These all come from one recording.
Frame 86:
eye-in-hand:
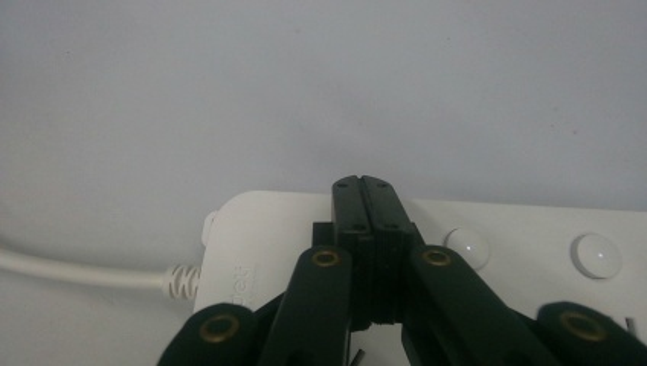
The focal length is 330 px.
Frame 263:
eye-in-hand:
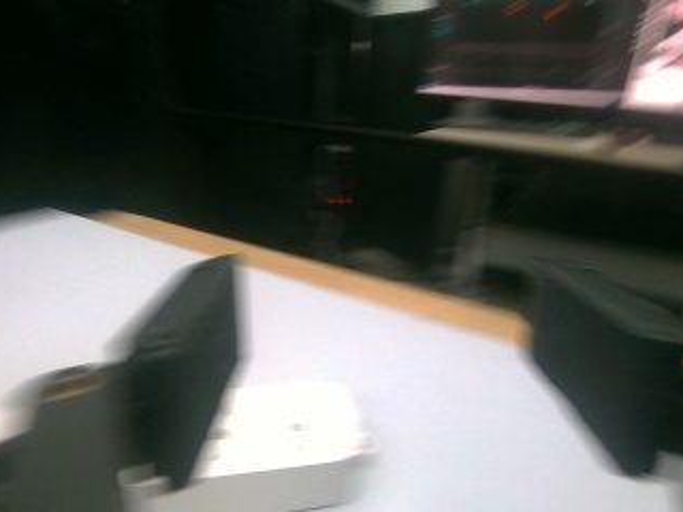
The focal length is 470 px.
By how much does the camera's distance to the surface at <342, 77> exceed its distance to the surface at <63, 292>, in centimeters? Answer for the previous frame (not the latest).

3.8

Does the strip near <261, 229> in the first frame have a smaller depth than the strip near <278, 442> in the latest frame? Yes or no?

Yes

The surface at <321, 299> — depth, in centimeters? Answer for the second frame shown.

48.0

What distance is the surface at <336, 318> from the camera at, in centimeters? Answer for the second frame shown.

44.6

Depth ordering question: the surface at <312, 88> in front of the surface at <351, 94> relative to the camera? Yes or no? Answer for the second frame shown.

Yes

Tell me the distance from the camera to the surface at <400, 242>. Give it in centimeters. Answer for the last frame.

229.3

